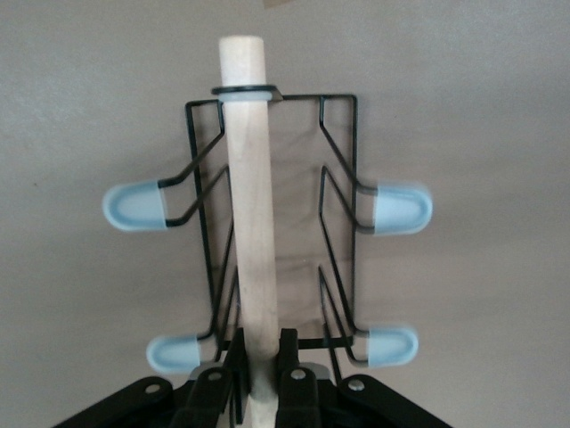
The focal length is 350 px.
depth from camera for the point at <266, 382>
I need it in mm. Format: JSON
Answer: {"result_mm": 138}
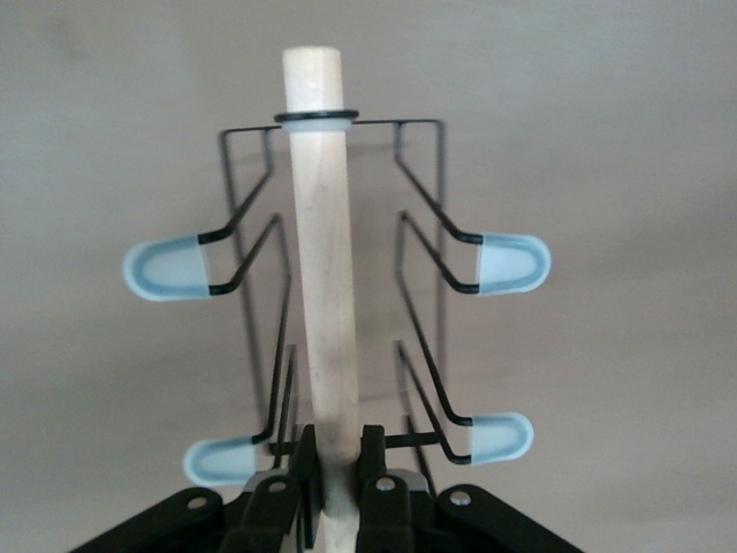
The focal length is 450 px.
depth from camera for the point at <81, 416>
I need it in mm. Format: JSON
Answer: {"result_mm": 459}
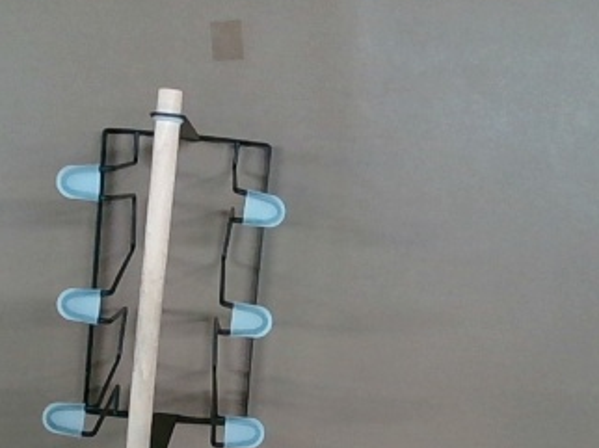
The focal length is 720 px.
depth from camera for the point at <101, 95>
I need it in mm. Format: JSON
Answer: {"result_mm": 560}
